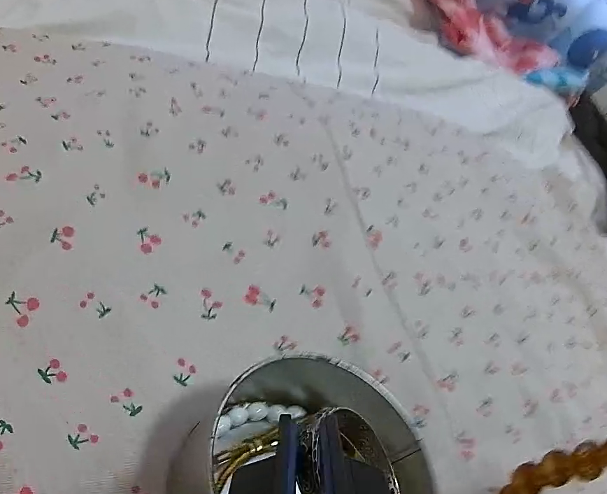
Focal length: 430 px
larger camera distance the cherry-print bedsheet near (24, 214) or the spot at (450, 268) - The spot at (450, 268)
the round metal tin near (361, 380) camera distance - 17.3 centimetres
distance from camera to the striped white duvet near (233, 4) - 42.6 centimetres
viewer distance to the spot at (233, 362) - 19.7 centimetres
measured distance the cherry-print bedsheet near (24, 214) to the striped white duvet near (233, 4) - 36.1 centimetres
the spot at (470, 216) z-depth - 40.3 centimetres
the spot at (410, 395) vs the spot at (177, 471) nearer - The spot at (177, 471)
